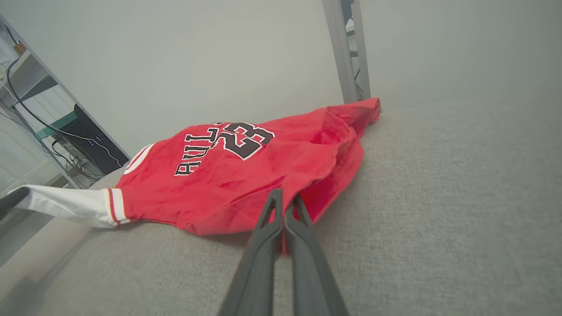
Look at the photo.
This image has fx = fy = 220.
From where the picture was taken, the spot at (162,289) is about 7 in away.
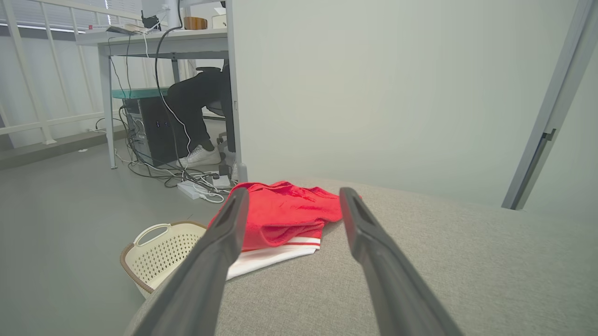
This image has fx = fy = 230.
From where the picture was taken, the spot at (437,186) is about 31 in away.
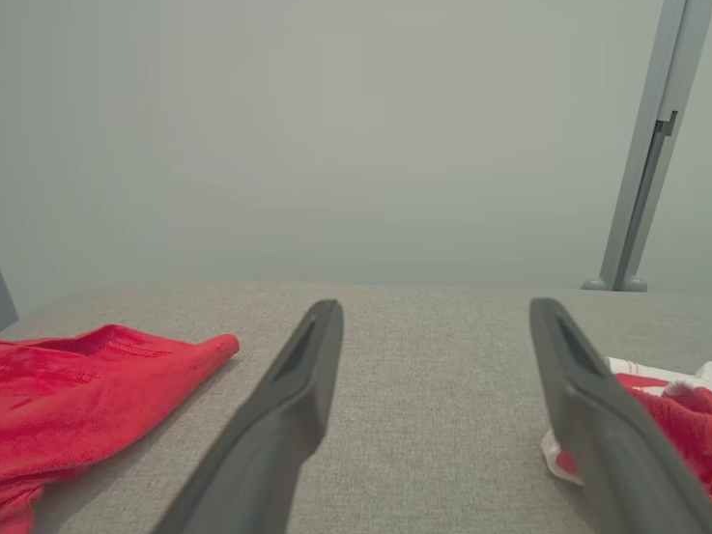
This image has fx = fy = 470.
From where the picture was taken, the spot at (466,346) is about 13 in away.
